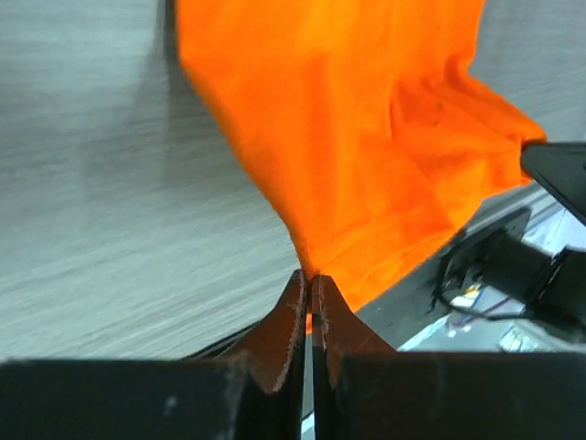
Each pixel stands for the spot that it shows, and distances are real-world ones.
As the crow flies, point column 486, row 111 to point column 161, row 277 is 19.8 centimeters.
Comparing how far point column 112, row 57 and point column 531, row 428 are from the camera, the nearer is point column 531, row 428.
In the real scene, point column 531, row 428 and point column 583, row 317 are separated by 44.5 centimeters, point to point.
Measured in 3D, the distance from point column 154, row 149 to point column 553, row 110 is 46.2 centimeters.
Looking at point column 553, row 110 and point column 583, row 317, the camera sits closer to point column 583, row 317.
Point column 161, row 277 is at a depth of 21.3 centimeters.
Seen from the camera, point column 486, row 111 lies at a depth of 26.0 centimeters.
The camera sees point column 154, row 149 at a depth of 18.3 centimeters.
